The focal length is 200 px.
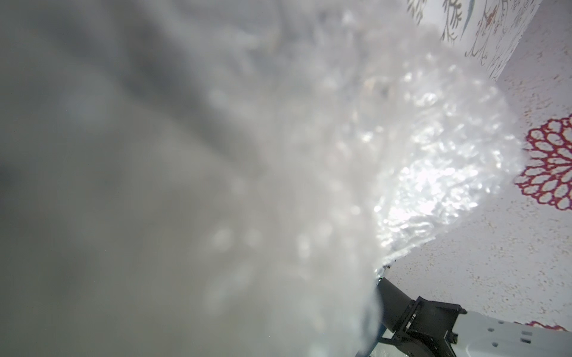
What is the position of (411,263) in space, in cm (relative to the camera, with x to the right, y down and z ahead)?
(41.7, 25.1, 61.5)

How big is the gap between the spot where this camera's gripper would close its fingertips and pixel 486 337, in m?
0.331

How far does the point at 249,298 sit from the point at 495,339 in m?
0.356

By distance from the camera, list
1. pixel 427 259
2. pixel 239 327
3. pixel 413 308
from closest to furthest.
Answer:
1. pixel 239 327
2. pixel 413 308
3. pixel 427 259

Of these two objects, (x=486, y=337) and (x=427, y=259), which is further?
(x=427, y=259)

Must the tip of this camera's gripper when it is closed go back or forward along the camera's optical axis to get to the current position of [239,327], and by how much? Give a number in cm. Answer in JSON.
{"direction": "back", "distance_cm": 2.9}

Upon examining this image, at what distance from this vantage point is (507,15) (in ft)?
0.509

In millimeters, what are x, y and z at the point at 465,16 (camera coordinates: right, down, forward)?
(126, -100, 133)

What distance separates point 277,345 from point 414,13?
0.480ft

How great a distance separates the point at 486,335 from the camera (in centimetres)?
24.9

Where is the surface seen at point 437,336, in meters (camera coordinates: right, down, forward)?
(0.221, 0.206, 0.274)

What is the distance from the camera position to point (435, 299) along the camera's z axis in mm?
583

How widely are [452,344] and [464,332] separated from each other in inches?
0.92

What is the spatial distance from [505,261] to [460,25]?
59.7 cm

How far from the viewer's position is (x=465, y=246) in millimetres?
510

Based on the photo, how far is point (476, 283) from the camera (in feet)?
1.659

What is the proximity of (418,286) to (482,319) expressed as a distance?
40.5cm

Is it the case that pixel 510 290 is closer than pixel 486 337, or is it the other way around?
pixel 486 337

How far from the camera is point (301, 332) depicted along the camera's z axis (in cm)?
9.0

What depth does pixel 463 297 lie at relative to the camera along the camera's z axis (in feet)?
1.752

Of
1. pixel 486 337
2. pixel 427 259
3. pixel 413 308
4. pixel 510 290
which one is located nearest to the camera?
pixel 486 337

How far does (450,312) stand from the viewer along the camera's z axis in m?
0.292

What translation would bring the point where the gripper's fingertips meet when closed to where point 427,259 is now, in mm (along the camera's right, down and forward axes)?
(439, 175, 483)

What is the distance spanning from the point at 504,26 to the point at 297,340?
0.261m

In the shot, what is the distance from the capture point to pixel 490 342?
0.242 metres
